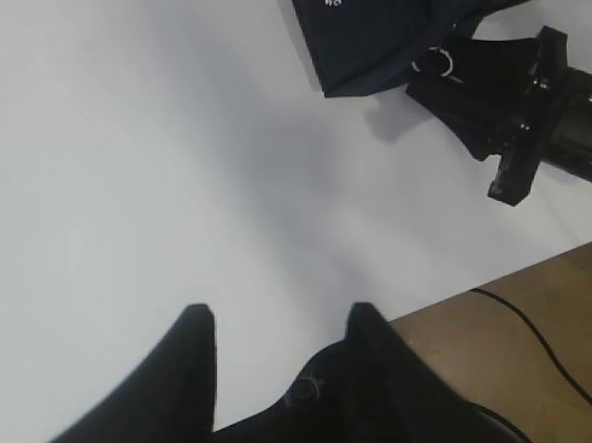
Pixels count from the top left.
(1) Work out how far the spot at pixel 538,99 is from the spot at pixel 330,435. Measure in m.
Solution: 0.279 m
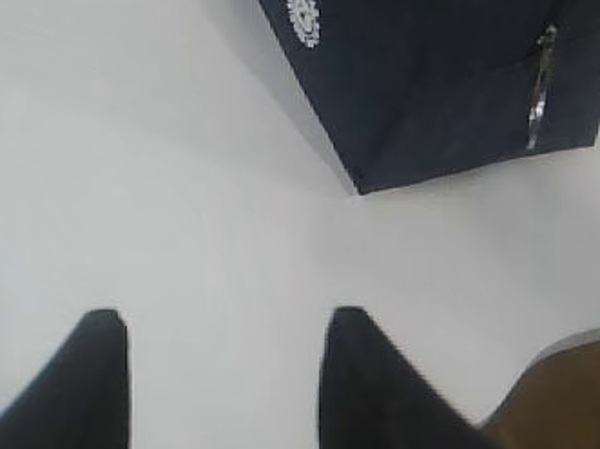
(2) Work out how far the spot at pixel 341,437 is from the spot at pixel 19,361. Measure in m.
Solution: 0.279 m
